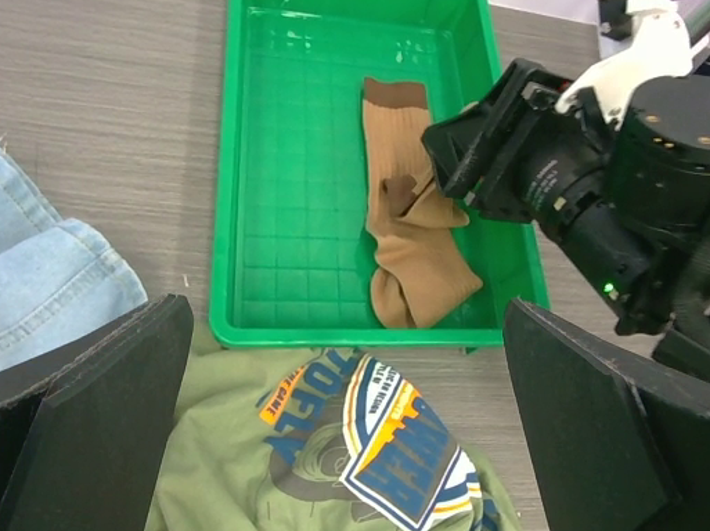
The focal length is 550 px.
1. What's the range from the camera to the surface at [170, 469]?
Roughly 330 millimetres from the viewpoint.
2. So how far away from us is the surface at [342, 49] in this picture?
The surface at [342, 49] sits about 536 millimetres away.
3. Check whether the distance from the camera to the surface at [287, 304] exceeds 200 millimetres. Reply YES or NO.
YES
4. How far back from the lens is the surface at [626, 472]?
86 millimetres.
5. How far from the camera would you say the surface at [323, 285] is?
439 millimetres.
6. I want to know how far the surface at [169, 242] is from the camera.
Somewhere near 428 millimetres.
